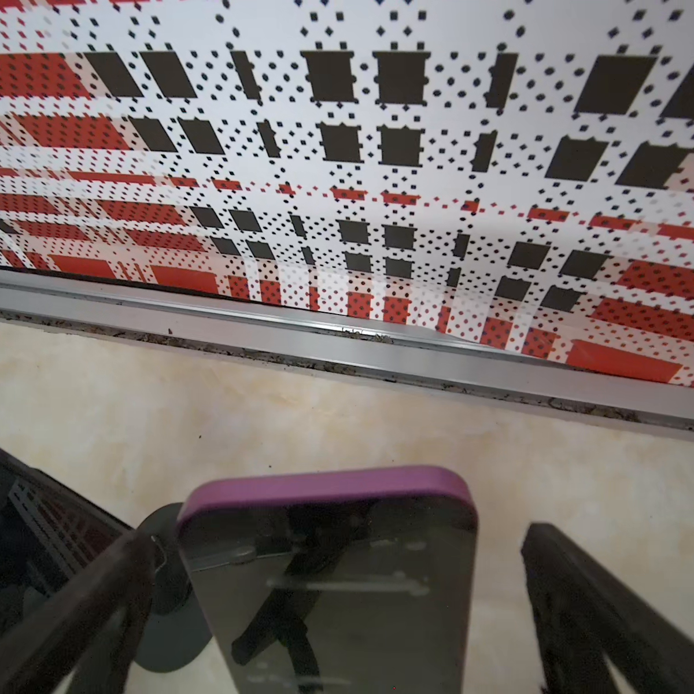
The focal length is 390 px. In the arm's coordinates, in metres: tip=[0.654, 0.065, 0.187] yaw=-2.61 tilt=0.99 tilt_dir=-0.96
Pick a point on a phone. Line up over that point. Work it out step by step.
Phone: at (328, 562)
Spot straight below the gripper: (333, 560)
Error right in the picture ≈ -0.001 m
Error up in the picture ≈ 0.000 m
Picture right, in the arm's axes = (cos(yaw), sin(yaw)) = (cos(-2.61), sin(-2.61)) = (-0.862, -0.507)
Picture up, in the arm's axes = (-sin(yaw), cos(yaw)) = (0.507, -0.862)
Move = error right · picture right + error up · picture up = -0.001 · (-0.862, -0.507) + 0.000 · (0.507, -0.862) = (0.001, 0.001) m
Target = tip + move = (0.654, 0.065) + (0.001, 0.001) = (0.655, 0.066) m
Length of the move = √(0.001² + 0.001²) = 0.001 m
Lined up before moving (within 0.02 m)? 0.001 < 0.02, so yes
